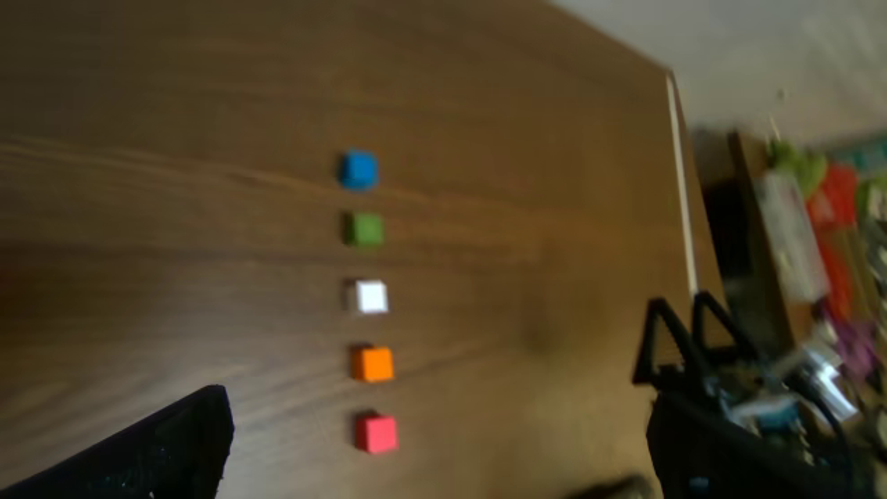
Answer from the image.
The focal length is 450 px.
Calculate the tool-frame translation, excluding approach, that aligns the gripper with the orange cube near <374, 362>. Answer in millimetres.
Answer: Left 67 mm, then down 192 mm
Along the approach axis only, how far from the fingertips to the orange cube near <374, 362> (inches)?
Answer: 9.3 in
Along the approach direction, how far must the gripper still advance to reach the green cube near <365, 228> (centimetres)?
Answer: 30.7 cm
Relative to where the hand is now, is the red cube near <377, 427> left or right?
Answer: Left
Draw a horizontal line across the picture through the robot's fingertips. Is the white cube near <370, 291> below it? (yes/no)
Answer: No
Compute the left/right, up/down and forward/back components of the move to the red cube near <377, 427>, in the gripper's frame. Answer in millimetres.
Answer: Left 61 mm, then down 232 mm, then forward 200 mm
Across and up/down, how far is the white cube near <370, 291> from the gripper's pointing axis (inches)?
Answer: Left 3.0 in, then down 5.6 in
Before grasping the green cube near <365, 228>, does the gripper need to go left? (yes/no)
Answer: Yes
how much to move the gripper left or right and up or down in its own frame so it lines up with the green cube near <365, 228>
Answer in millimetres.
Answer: Left 84 mm, then down 94 mm
